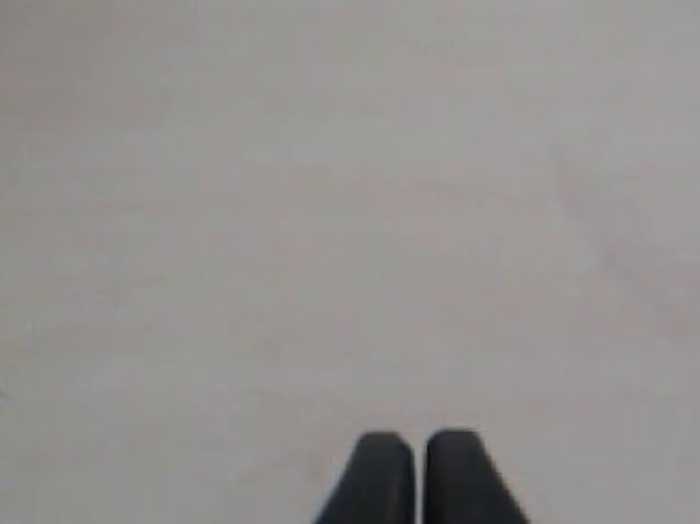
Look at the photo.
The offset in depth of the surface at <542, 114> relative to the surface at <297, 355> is 14 cm.
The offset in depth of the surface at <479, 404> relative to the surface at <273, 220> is -10 cm.
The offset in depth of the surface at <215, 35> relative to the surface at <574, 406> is 25 cm.
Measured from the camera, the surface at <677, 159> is 48 cm away.
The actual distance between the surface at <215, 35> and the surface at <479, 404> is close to 33 cm.
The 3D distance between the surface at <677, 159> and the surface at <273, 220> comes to 19 cm.
